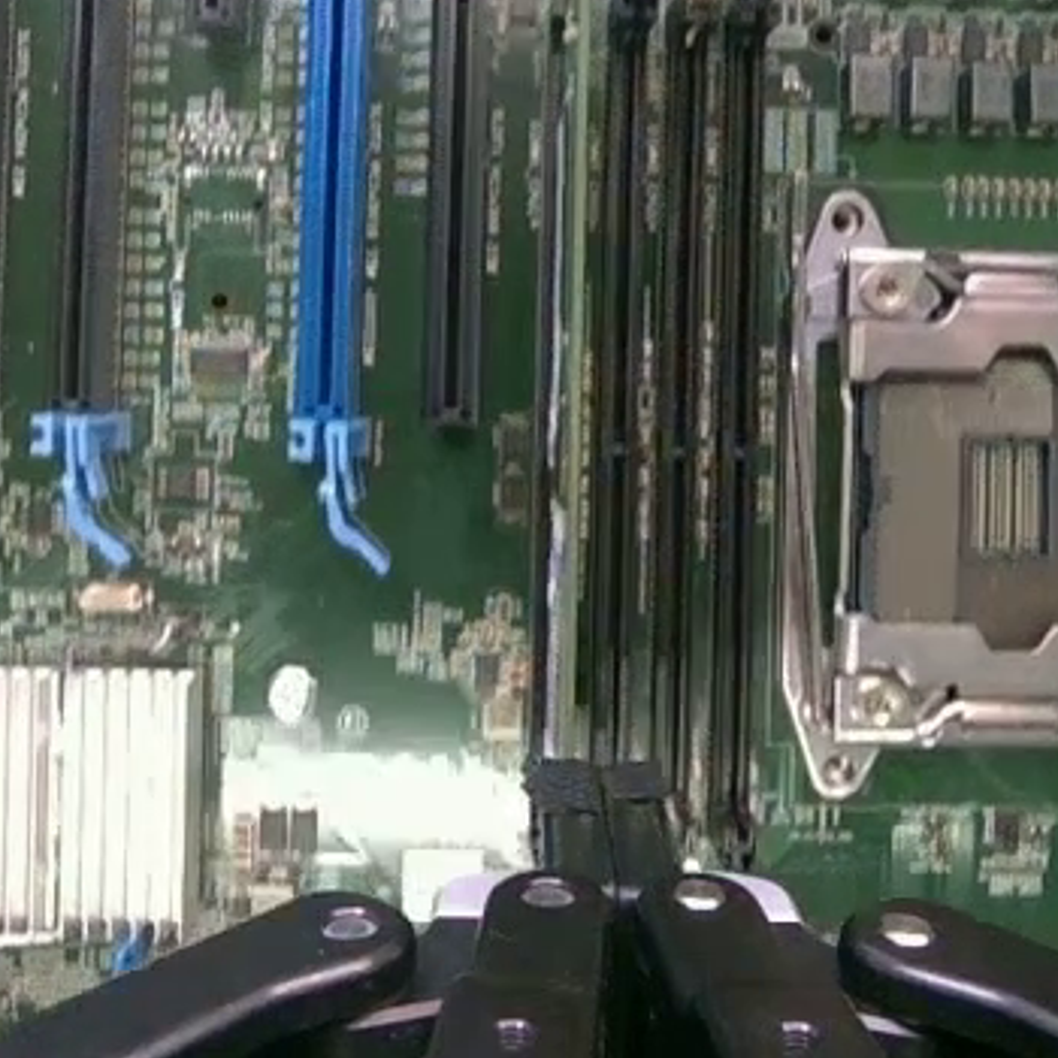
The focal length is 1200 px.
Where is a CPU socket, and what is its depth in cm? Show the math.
Position in the image: (1008, 476)
Opposite edges: (1017, 743), (1021, 251)
Apparent span = sqrt((1021 - 1017)**2 + (743 - 251)**2) = 492 px
True span ~ 8.4 cm
Distance from the camera = focal length * true span / apparent span = 1200 * 8.4 / 492 = 20.5 cm
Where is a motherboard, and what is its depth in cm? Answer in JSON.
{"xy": [726, 204], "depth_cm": 20.4}
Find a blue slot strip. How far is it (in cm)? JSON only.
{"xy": [331, 309], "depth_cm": 19.6}
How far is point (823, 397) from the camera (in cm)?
20.3
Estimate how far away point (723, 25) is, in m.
0.201
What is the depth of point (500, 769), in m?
0.202
